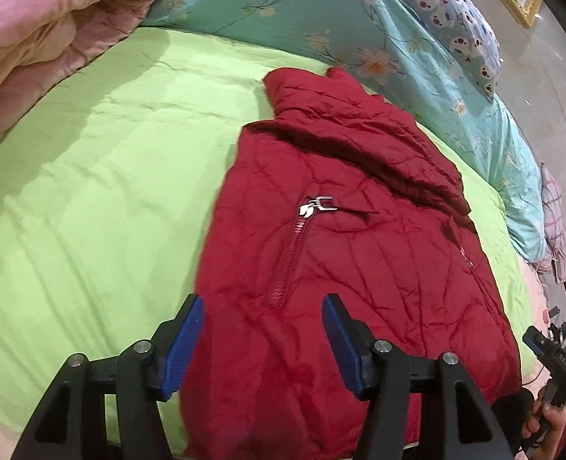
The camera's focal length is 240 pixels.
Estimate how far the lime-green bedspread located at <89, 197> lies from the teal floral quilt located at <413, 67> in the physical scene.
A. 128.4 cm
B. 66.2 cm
B.
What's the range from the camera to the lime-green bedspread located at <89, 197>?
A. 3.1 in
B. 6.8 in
B.
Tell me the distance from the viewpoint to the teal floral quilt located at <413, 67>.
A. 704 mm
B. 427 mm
B.
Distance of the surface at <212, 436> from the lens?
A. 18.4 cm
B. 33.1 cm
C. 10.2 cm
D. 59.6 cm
C.
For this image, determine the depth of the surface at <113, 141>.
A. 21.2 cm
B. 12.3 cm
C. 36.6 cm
A.
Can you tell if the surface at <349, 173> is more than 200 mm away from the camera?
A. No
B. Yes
B.
